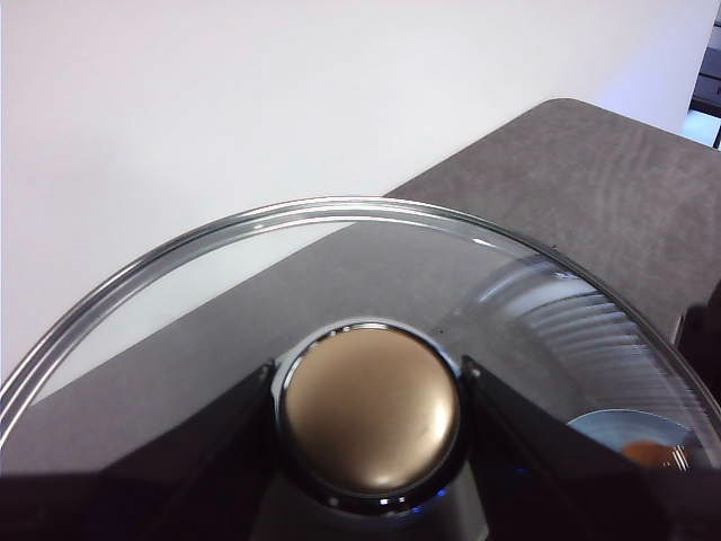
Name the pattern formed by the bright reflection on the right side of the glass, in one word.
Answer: Stripes
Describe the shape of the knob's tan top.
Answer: The tan top of the knob is round.
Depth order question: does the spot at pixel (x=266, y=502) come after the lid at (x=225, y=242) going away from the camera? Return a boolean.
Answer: False
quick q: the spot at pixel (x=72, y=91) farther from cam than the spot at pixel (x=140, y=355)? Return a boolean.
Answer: False
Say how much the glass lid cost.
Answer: I can't tell the lid's price from this photo.
